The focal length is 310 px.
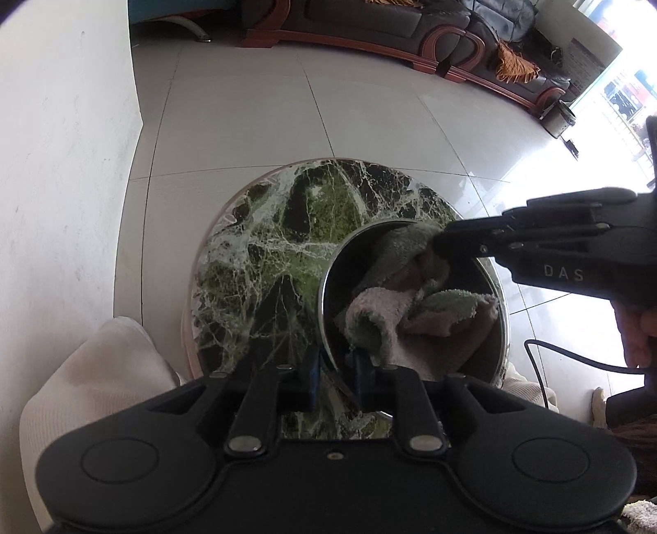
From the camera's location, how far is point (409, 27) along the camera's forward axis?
1.226m

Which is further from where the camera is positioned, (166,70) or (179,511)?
(166,70)

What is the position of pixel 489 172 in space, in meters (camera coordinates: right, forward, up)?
(0.741, 1.274, 0.529)

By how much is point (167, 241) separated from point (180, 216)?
8.5 centimetres

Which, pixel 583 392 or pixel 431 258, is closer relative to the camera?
pixel 431 258

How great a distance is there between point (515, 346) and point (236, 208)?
101.8 centimetres

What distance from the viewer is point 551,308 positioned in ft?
3.423

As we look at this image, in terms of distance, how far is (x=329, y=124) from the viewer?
107.8cm

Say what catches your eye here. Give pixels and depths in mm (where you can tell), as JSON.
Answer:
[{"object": "sofa", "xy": [411, 24], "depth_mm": 1203}, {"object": "cloth", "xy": [386, 304]}, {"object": "marble bench", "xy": [263, 254], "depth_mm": 234}, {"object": "bowl", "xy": [329, 288], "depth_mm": 160}]

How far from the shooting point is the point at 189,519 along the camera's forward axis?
38mm

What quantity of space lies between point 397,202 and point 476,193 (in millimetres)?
1068

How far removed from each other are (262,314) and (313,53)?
5.483ft

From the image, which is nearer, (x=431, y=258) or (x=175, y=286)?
(x=431, y=258)

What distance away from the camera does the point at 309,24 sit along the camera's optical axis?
115.8 cm

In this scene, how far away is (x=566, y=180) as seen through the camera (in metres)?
1.648

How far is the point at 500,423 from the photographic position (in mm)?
62

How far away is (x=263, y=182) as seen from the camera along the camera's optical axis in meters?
0.260

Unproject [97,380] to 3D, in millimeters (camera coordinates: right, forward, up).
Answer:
(-286, 269, -118)
